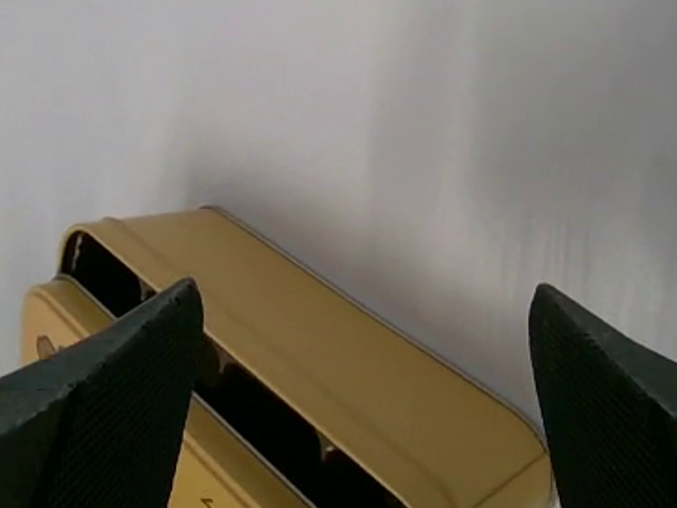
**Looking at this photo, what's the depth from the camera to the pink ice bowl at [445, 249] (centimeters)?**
No pink ice bowl in view, so I can't say.

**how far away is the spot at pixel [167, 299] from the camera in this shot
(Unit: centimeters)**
13.3cm

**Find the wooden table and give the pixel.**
No wooden table in view, so I can't say.

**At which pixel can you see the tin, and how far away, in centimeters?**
[364, 323], 23.3cm

